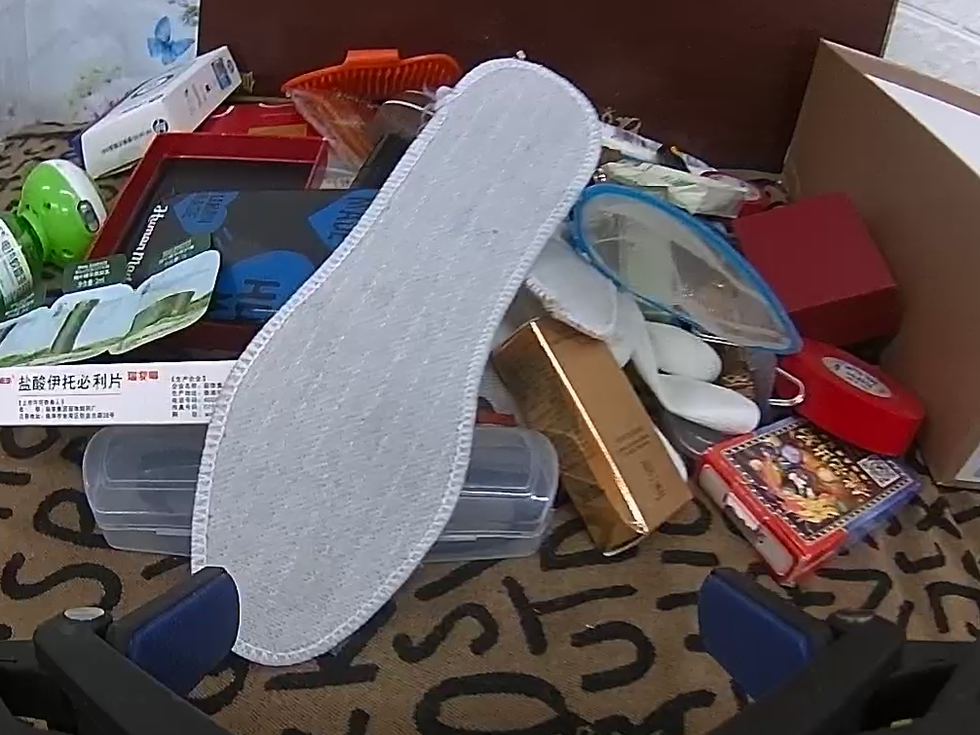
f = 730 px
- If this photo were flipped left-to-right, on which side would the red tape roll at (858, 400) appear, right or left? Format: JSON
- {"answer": "left"}
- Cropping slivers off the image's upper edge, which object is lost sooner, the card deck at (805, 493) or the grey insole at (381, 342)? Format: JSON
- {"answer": "the grey insole"}
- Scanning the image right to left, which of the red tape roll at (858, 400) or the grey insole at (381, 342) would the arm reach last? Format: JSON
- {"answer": "the grey insole"}
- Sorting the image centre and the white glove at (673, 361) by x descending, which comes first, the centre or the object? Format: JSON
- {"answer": "the object"}
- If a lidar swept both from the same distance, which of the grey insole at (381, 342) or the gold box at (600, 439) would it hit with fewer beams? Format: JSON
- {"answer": "the gold box"}
